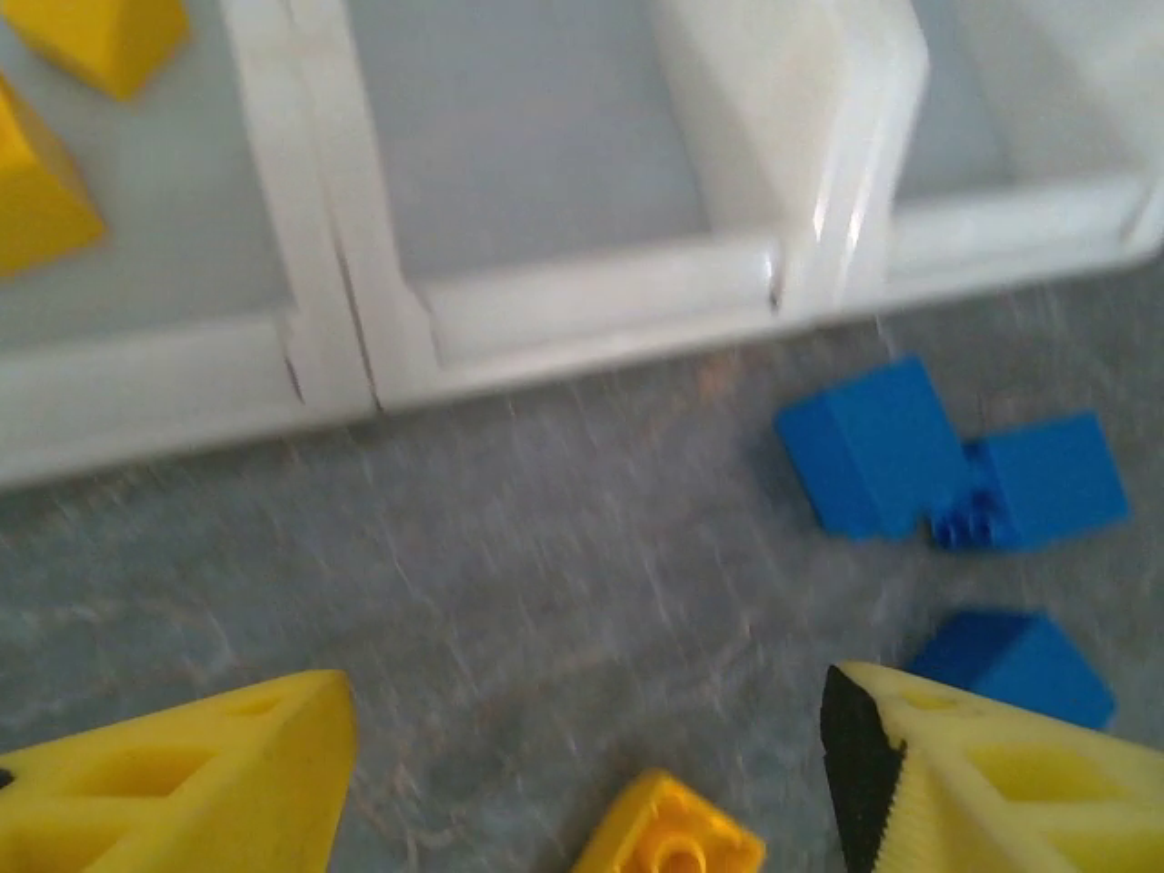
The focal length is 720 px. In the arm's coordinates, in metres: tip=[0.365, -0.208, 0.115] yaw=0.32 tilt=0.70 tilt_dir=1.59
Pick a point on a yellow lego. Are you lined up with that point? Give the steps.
Yellow lego: at (672, 832)
Going straight down, the gripper lands at: (495, 648)
Error right in the picture ≈ 0.041 m
Error up in the picture ≈ -0.043 m
Picture right, in the arm's axes = (cos(yaw), sin(yaw)) = (cos(0.32), sin(0.32)) = (0.949, 0.315)
Picture up, in the arm's axes = (-sin(yaw), cos(yaw)) = (-0.315, 0.949)
Move = error right · picture right + error up · picture up = 0.041 · (0.949, 0.315) + (-0.043) · (-0.315, 0.949) = (0.052, -0.028) m
Goal = tip + move = (0.365, -0.208) + (0.052, -0.028) = (0.417, -0.236) m
Distance to move = √(0.052² + (-0.028)²) = 0.059 m
Lined up (within 0.02 m)? 0.059 ≥ 0.02, so no
